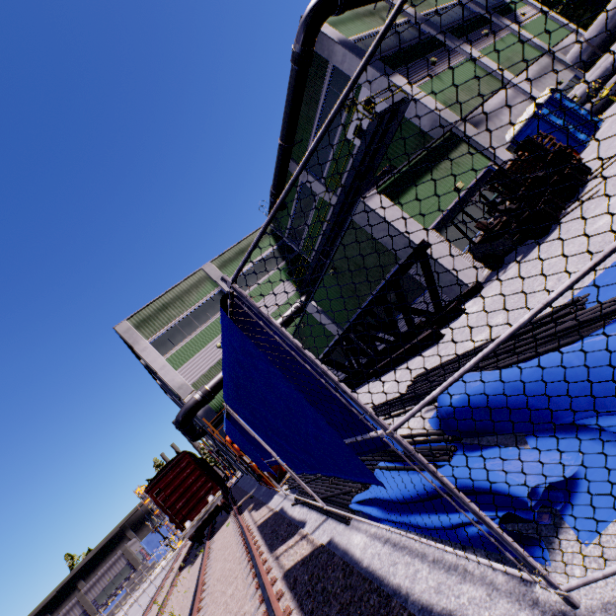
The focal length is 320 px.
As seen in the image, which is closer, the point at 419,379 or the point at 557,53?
the point at 419,379

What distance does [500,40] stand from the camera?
2220 cm

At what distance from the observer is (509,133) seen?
14895mm

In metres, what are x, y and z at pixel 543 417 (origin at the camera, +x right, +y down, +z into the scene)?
(2.38, 1.10, 3.22)

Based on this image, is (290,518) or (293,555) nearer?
(293,555)

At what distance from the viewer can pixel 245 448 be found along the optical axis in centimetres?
950

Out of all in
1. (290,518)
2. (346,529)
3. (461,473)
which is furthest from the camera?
(290,518)

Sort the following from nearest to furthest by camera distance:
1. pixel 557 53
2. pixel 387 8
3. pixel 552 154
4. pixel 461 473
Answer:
pixel 461 473 → pixel 552 154 → pixel 387 8 → pixel 557 53

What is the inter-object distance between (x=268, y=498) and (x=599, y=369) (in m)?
14.5

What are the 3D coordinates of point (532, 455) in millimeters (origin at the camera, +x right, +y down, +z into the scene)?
(2166, 1427, 3069)

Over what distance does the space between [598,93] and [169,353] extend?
25198mm

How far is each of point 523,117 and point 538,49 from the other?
49.9ft

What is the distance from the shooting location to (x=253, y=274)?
2798 centimetres

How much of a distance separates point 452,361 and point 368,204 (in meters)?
6.70

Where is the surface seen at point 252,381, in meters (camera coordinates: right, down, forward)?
(-0.61, 0.80, 3.42)

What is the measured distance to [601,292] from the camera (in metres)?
4.36

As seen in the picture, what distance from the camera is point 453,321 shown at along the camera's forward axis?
10.2 meters

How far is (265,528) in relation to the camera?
9.72 m

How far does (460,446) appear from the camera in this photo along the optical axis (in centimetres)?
441

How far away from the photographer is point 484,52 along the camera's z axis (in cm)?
2058

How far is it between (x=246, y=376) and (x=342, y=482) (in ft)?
15.7

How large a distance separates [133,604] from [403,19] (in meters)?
61.7

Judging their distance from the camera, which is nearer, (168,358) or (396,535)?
(396,535)
